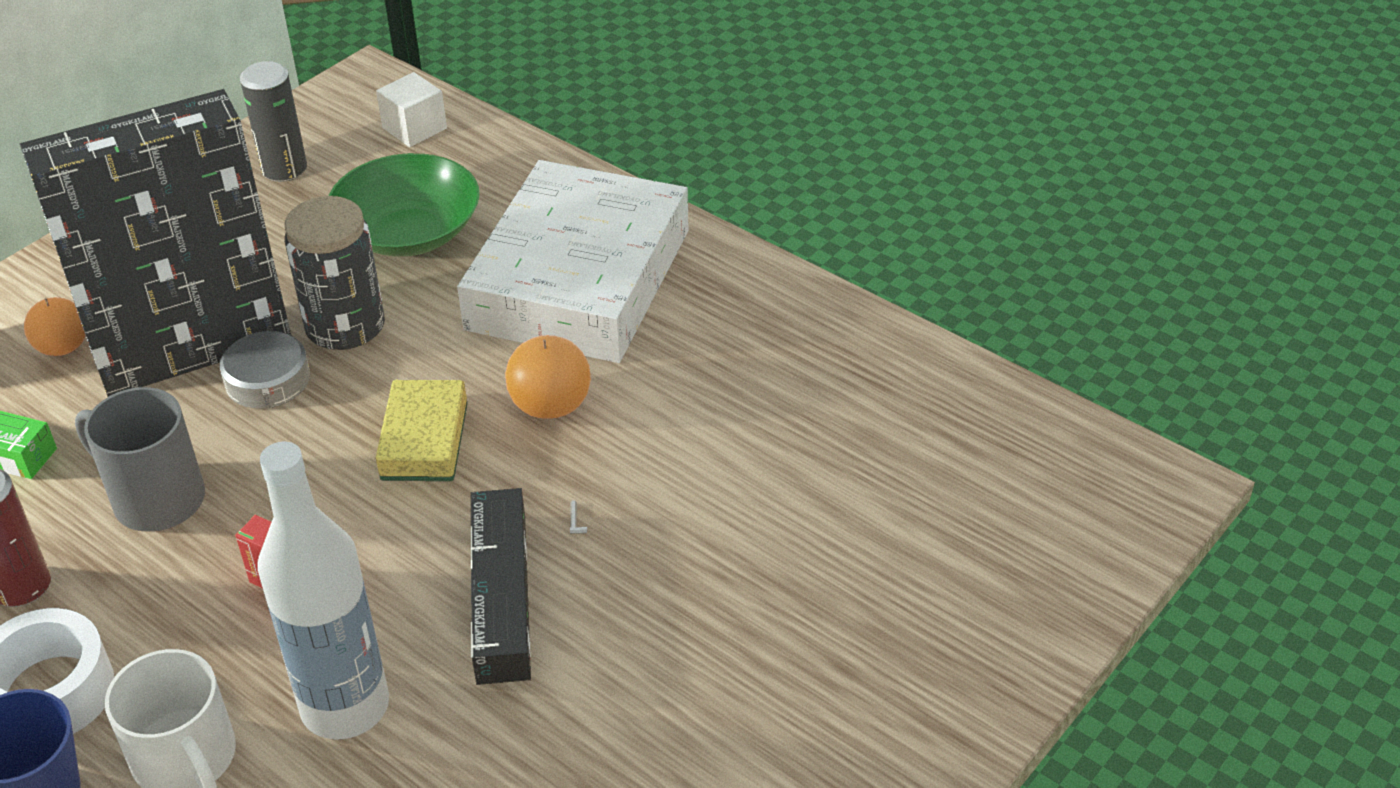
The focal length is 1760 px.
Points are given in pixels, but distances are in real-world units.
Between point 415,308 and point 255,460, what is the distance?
257 mm

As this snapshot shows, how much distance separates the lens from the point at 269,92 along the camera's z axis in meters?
1.939

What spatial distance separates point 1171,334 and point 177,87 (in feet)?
5.639

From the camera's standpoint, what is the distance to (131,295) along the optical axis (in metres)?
1.706

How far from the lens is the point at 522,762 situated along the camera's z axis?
145.0 centimetres

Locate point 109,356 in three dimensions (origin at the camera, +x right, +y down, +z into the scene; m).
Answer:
(-0.584, -0.037, 1.739)

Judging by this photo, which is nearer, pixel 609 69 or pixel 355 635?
pixel 355 635

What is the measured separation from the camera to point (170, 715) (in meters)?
1.484

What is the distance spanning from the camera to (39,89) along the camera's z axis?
2.093 m

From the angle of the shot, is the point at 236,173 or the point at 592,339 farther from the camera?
the point at 592,339

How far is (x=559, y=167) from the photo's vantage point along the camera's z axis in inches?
76.22

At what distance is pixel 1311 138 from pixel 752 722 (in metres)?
2.435

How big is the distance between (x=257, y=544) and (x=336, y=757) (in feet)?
0.681

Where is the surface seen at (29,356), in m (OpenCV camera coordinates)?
(-0.694, -0.039, 1.818)

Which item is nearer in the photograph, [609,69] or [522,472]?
[522,472]

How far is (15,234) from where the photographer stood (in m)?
2.159

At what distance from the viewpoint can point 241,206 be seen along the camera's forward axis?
5.571ft
